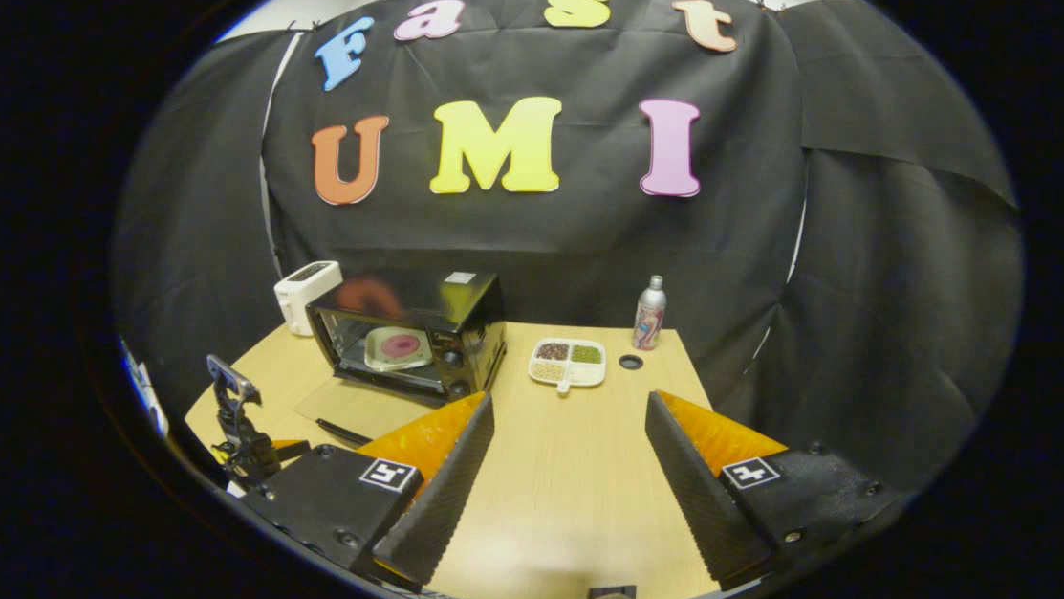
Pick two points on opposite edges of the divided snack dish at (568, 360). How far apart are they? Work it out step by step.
True span ≈ 15.7 cm
Opposite edges: (528, 366), (604, 366)
Apparent span = 604 − 528 = 76 px
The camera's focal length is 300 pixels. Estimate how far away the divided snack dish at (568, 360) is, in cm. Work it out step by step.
Depth = focal length × true span ÷ apparent span = 300 × 15.7 ÷ 76 = 62.0 cm
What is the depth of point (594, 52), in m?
0.593
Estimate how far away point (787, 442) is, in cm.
60.0
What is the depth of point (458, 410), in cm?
12.6
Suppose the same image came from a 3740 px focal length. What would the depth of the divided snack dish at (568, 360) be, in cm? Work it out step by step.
Depth = focal length × true span ÷ apparent span = 3740 × 15.7 ÷ 76 = 772.6 cm
